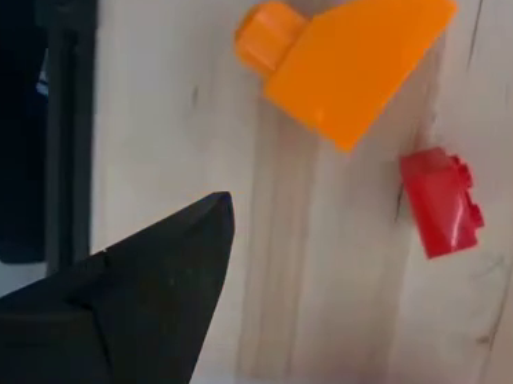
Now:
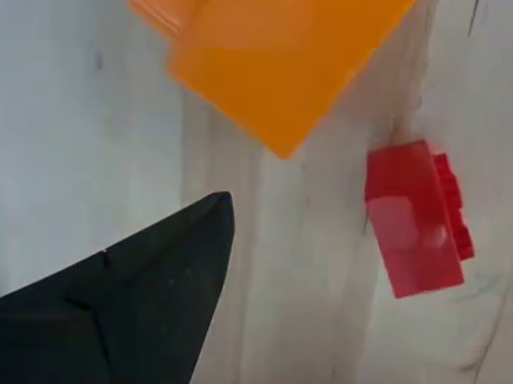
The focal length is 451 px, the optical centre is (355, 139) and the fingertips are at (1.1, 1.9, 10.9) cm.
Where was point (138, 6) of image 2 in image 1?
[243, 54]
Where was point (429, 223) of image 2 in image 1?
[450, 200]
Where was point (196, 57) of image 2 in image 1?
[284, 86]
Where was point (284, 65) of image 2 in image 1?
[347, 86]
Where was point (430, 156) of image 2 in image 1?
[446, 157]
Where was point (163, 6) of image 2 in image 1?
[261, 53]
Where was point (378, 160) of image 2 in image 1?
[407, 161]
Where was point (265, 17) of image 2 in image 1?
[333, 57]
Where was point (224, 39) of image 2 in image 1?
[304, 72]
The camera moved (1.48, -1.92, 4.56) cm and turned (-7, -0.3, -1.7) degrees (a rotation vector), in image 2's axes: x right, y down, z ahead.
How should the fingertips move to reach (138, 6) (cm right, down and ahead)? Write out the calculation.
In image 1: (243, 54)
Lens distortion: small
Corrected for the turn = (243, 54) rotated by (7, 0.3, 1.7) degrees = (245, -8)
Shift in x = 245 − 138 = 107 px
Pixels from centre = 245 − 355 = -110 px
Depth = (focal length × move right − pixels from centre × move ahead) / shift = (451 × 1.48 − (-110) × 4.56) / 107 = (667.48 − (-501.6)) / 107 = 1169.08 / 107 = 10.9 cm
Right of the camera = (x − centre x) × depth / focal length = (138 − 355) × 10.9 / 451 = -5.2 cm
Down from the camera = (y − centre y) × depth / focal length = (6 − 139) × 10.9 / 451 = -3.2 cm
Offset = (right, down, depth) − fingertips = (-5.2, -3.2, 10.9) − (1.1, 1.9, 10.9) = (-6.3, -5.1, 0.0) cm
Between the fingers? no
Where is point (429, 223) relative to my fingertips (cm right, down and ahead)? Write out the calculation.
In image 1: (450, 200)
Lens distortion: small
Corrected for the turn = (450, 200) rotated by (7, 0.3, 1.7) degrees = (451, 147)
Shift in y = 147 − 223 = -76 px
Pixels from centre = 147 − 139 = 8 px
Depth = (focal length × move down − pixels from centre × move ahead) / shift = (451 × (-1.92) − 8 × 4.56) / (-76) = (-865.92 − 36.48) / (-76) = -902.4 / (-76) = 11.9 cm
Right of the camera = (x − centre x) × depth / focal length = (429 − 355) × 11.9 / 451 = 2.0 cm
Down from the camera = (y − centre y) × depth / focal length = (223 − 139) × 11.9 / 451 = 2.2 cm
Offset = (right, down, depth) − fingertips = (2.0, 2.2, 11.9) − (1.1, 1.9, 10.9) = (0.9, 0.3, 1.0) cm
Between the fingers? maybe
